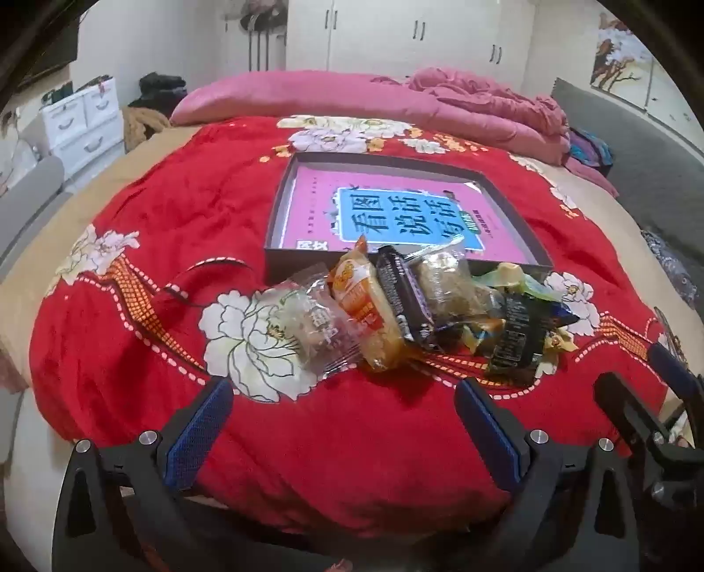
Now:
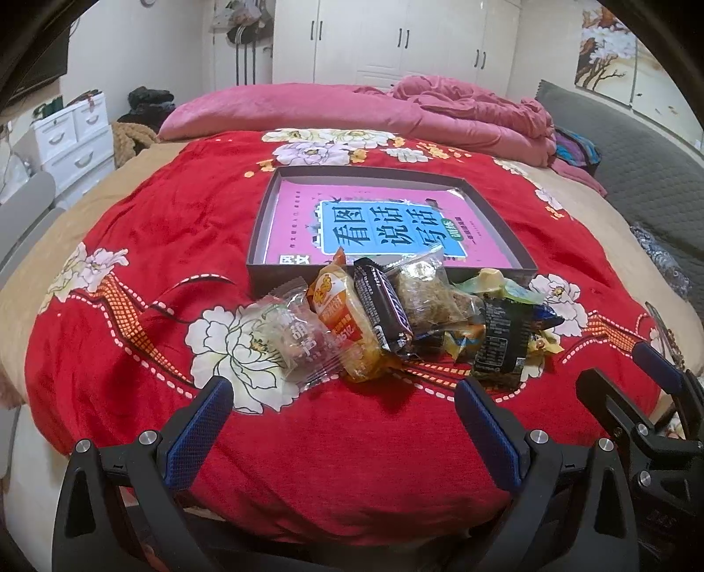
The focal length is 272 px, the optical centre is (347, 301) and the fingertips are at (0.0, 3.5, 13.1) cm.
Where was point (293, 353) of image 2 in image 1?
[313, 340]
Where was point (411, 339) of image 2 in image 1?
[433, 330]
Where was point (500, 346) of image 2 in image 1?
[518, 340]
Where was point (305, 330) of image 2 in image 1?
[326, 317]
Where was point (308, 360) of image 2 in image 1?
[328, 348]
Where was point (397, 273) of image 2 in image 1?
[419, 263]
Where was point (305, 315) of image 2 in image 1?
[326, 302]
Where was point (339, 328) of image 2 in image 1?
[360, 316]
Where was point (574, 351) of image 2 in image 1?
[586, 351]
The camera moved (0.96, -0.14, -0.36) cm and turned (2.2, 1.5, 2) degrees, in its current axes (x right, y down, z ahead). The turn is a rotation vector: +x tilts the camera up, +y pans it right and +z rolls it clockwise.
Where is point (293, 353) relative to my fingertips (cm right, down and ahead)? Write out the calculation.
In image 1: (313, 340)
Lens distortion: too large to triangulate
Estimated depth ~ 17.1 cm
Right of the camera = (x - centre x) * depth / focal length = (293 - 347) * 17.1 / 272 = -3.4 cm
Down from the camera = (y - centre y) * depth / focal length = (353 - 301) * 17.1 / 272 = 3.3 cm
From the fingertips = (right, down, depth) - fingertips = (-3.4, 3.3, 17.1) - (0.0, 3.5, 13.1) = (-3.4, -0.2, 4.0) cm
If I closed now, would that point be between the fingertips? no
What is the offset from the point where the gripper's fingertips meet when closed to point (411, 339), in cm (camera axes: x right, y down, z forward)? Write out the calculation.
In image 1: (433, 330)
Lens distortion: too large to triangulate
Estimated depth ~ 16.7 cm
Right of the camera = (x - centre x) * depth / focal length = (411 - 347) * 16.7 / 272 = 3.9 cm
Down from the camera = (y - centre y) * depth / focal length = (339 - 301) * 16.7 / 272 = 2.3 cm
From the fingertips = (right, down, depth) - fingertips = (3.9, 2.3, 16.7) - (0.0, 3.5, 13.1) = (3.9, -1.2, 3.6) cm
If I closed now, would that point be between the fingertips? no
